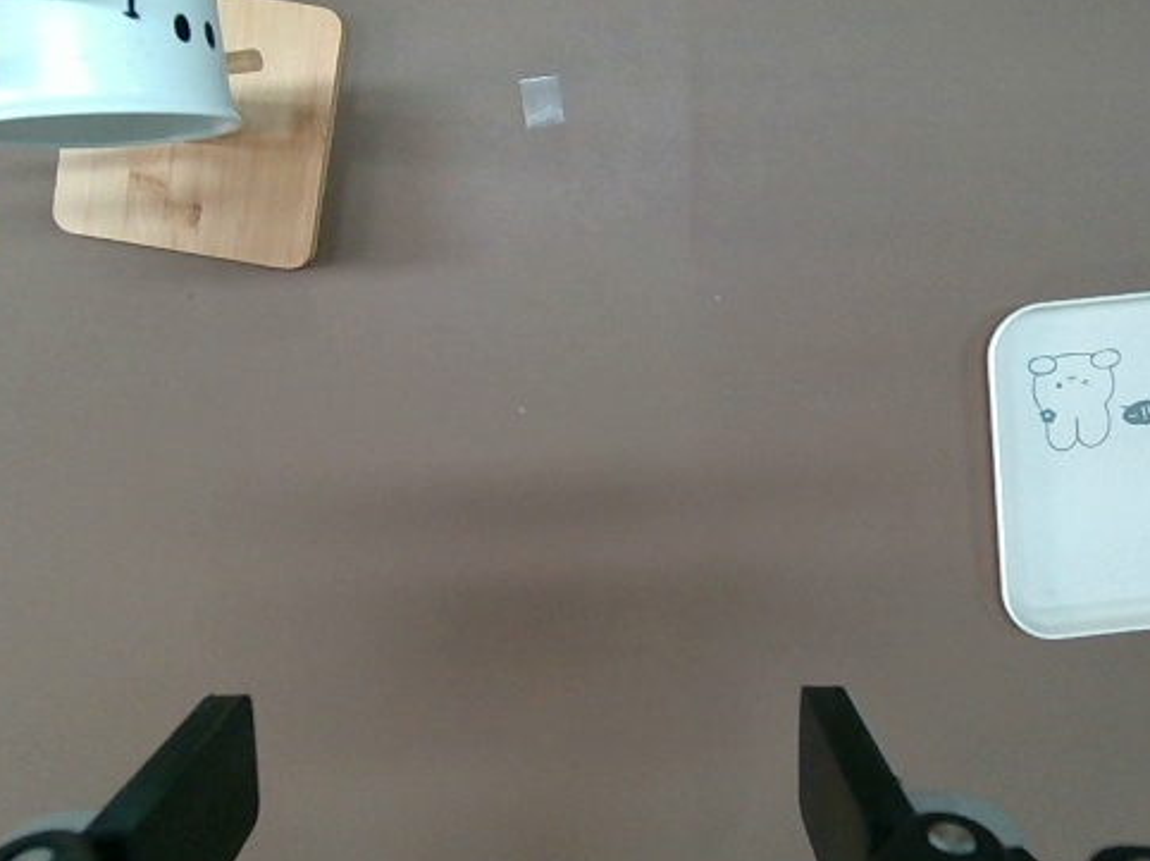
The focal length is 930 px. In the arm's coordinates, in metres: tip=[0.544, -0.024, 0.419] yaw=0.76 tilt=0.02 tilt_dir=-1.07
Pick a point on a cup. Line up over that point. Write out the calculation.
Cup: pixel (72, 17)
Spot straight below the gripper: (580, 387)
Offset right in the image ≈ -0.147 m
Offset up in the image ≈ 0.158 m
Image right, in the arm's axes = (cos(yaw), sin(yaw)) = (cos(0.76), sin(0.76)) = (0.725, 0.689)
Image up, in the arm's axes = (-sin(yaw), cos(yaw)) = (-0.689, 0.725)
Move = offset right × image right + offset up × image up = -0.147 × (0.725, 0.689) + 0.158 × (-0.689, 0.725) = (-0.215, 0.013) m
Goal = tip + move = (0.544, -0.024) + (-0.215, 0.013) = (0.329, -0.011) m
Distance to move = √((-0.215)² + 0.013²) = 0.215 m
Already lined up (within 0.02 m)? 0.215 ≥ 0.02, so no
